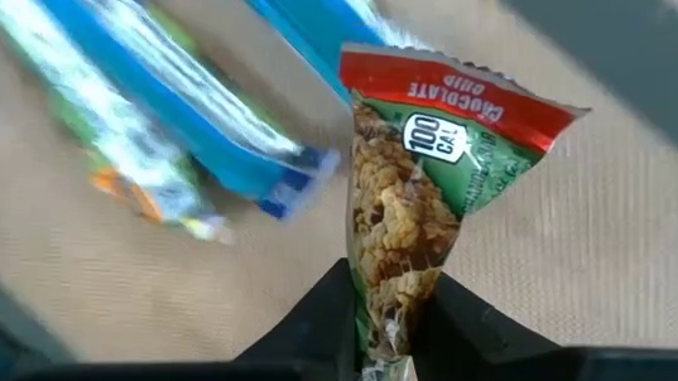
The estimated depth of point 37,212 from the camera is twenty centimetres.
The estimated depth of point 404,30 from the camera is thirteen centimetres.
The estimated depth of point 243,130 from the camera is fourteen centimetres.
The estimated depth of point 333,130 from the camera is fourteen centimetres.
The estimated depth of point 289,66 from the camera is fourteen centimetres.
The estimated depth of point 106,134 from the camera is fifteen centimetres.
